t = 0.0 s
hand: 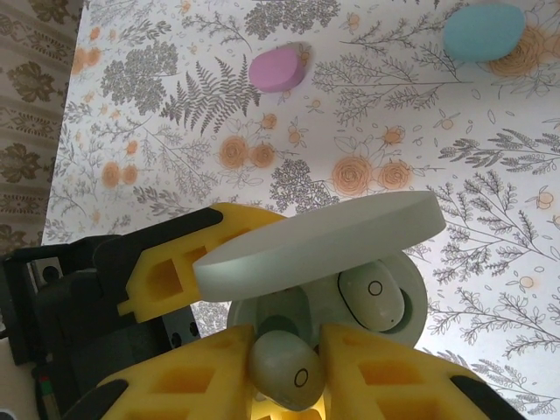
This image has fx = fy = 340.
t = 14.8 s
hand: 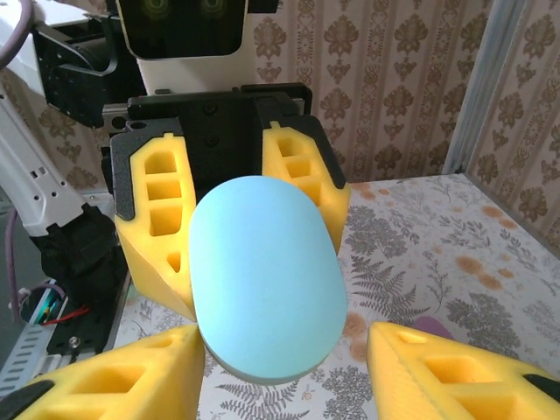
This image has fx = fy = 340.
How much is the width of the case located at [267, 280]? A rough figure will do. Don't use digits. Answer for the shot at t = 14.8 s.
Four centimetres.
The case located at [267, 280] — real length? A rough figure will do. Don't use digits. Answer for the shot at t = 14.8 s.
Six centimetres.
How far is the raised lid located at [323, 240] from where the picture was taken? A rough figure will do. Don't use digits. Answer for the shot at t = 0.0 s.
Six centimetres.
